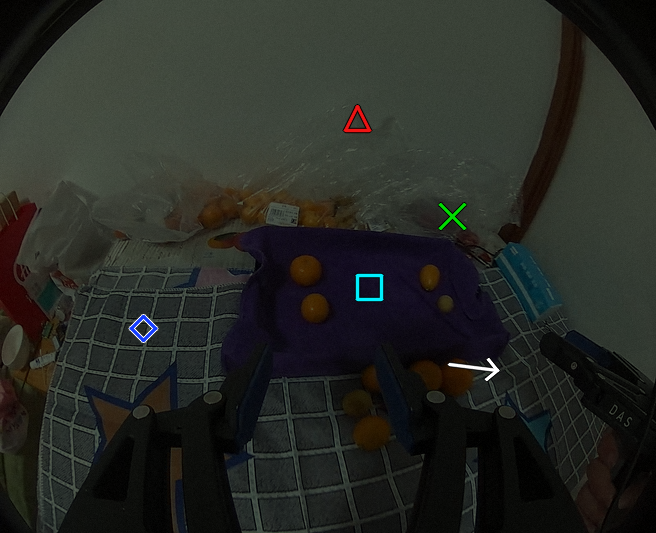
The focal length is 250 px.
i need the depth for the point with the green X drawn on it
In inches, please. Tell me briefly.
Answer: About 15.3 inches from the camera.
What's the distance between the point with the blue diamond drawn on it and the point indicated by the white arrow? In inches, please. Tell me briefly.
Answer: Best guess: 18.3 inches.
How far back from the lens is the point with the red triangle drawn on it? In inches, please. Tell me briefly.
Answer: The depth is 12.0 inches.
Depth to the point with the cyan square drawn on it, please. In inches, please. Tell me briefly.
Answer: I'd estimate 13.6 inches.
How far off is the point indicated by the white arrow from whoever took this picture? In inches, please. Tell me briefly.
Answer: Roughly 10.8 inches.
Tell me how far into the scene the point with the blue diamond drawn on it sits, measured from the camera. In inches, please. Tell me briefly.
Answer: Roughly 9.8 inches from the viewpoint.
